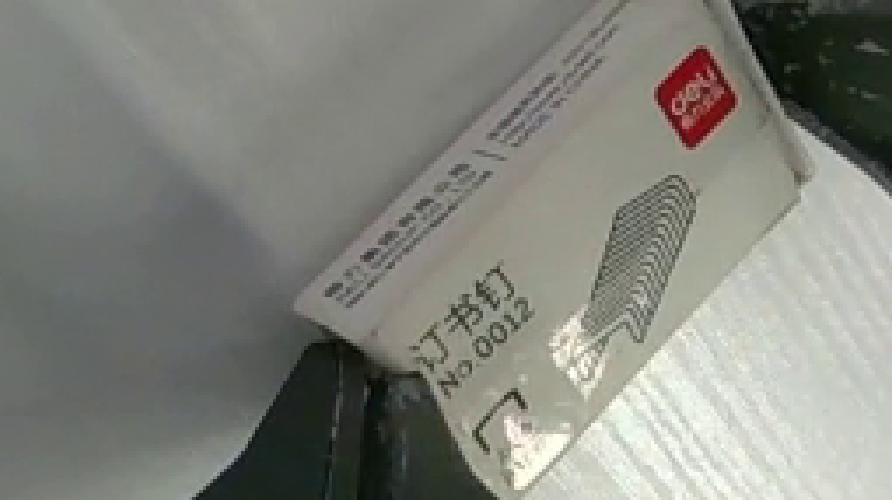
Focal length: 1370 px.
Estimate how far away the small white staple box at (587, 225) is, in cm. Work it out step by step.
Actual size: about 3.2 cm
Endpoints: (480, 118), (683, 321)
Size in the image = sqrt((683 - 480)^2 + (321 - 118)^2) = 287 px
Depth = focal length * actual size / size in the image = 1370 * 3.2 / 287 = 15.3 cm
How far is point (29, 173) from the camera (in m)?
0.127
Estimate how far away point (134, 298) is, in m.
0.136
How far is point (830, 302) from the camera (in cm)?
19.3
